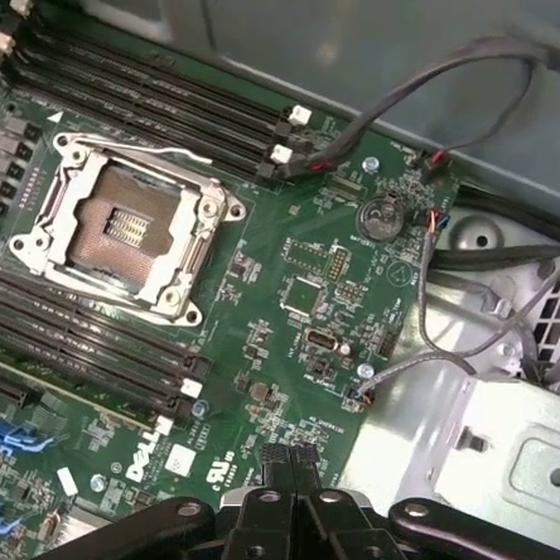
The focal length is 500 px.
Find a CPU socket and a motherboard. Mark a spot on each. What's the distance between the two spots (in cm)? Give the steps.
CPU socket: pixel (126, 223), depth ≈ 24.5 cm
Motherboard: pixel (106, 308), depth ≈ 24.4 cm
Difference in the image plane ≈ 4.3 cm
Depth difference = 24.5 - 24.4 = 0.1 cm
Straight-line distance = sqrt(difference in the image plane^2 + depth difference^2) = sqrt(4.3^2 + 0.1^2) = 4.3 cm
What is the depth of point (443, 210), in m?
0.244
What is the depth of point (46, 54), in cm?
24.5
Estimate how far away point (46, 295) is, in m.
0.243
